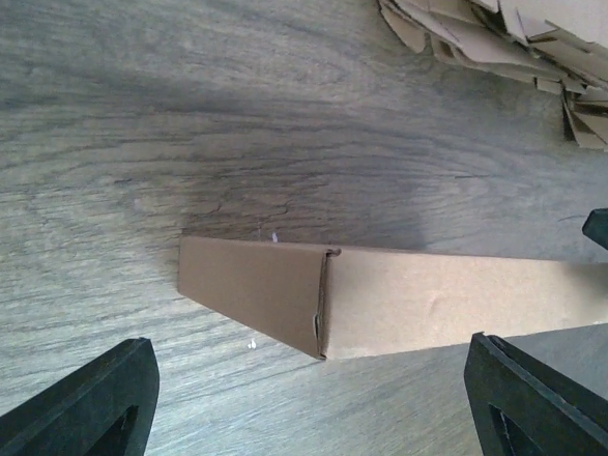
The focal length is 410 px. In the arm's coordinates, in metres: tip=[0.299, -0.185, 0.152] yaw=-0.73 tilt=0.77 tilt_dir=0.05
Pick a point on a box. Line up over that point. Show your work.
Box: pixel (334, 302)
Spot straight below the gripper: (158, 297)
Error right in the picture ≈ 0.014 m
Error up in the picture ≈ 0.011 m
Picture right, in the arm's axes = (cos(yaw), sin(yaw)) = (cos(-0.73), sin(-0.73)) = (0.745, -0.667)
Picture up, in the arm's axes = (-sin(yaw), cos(yaw)) = (0.667, 0.745)
Move = error right * picture right + error up * picture up = 0.014 * (0.745, -0.667) + 0.011 * (0.667, 0.745) = (0.018, -0.001) m
Goal = tip + move = (0.299, -0.185) + (0.018, -0.001) = (0.317, -0.186) m
Distance to move = sqrt(0.018^2 + (-0.001)^2) = 0.018 m
Lined up already (within 0.02 m)? 0.018 < 0.02, so yes
